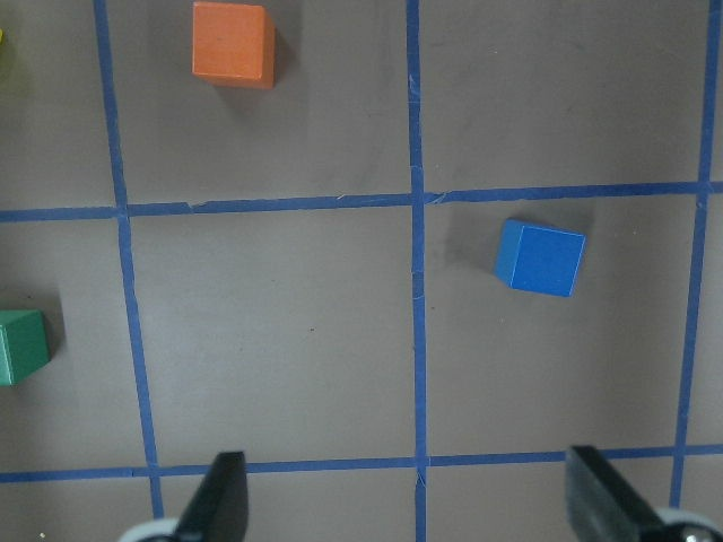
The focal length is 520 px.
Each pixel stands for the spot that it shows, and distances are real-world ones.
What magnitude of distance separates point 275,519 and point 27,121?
0.408m

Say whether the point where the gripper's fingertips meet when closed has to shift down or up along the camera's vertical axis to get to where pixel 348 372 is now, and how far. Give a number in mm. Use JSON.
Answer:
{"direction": "down", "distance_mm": 33}

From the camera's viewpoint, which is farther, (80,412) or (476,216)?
(80,412)

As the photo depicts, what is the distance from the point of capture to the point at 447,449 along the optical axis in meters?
0.477

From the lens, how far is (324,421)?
47.1 cm

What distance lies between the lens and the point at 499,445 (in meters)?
0.477

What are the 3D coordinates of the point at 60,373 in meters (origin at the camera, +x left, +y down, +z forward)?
(0.272, 0.093, 0.459)

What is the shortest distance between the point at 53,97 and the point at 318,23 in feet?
0.722

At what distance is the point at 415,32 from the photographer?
41.0 centimetres

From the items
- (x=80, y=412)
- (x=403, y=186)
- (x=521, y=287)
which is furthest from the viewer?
(x=80, y=412)

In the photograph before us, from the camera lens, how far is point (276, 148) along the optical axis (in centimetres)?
42.6

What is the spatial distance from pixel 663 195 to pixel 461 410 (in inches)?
9.92

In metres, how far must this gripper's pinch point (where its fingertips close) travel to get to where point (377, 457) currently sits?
0.338

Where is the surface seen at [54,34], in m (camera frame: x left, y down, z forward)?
(0.247, -0.183, 0.408)

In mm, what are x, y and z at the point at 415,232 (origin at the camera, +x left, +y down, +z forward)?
(-39, -30, 440)

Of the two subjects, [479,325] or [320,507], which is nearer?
[479,325]

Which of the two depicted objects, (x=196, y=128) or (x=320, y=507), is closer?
(x=196, y=128)

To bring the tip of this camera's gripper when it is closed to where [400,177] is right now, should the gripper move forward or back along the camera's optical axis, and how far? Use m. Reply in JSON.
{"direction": "forward", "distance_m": 0.271}

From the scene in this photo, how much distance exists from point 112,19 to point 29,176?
144mm

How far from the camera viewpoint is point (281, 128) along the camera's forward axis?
0.423m

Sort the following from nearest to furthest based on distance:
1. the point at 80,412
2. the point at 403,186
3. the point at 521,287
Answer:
the point at 521,287 < the point at 403,186 < the point at 80,412

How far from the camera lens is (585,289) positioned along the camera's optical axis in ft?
1.477

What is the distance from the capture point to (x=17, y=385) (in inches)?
18.16

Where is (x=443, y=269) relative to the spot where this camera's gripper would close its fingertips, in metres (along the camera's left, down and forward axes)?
(-0.053, -0.058, 0.286)

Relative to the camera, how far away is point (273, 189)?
1.417ft

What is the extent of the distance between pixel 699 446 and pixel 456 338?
0.252 metres

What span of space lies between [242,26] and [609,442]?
0.465m
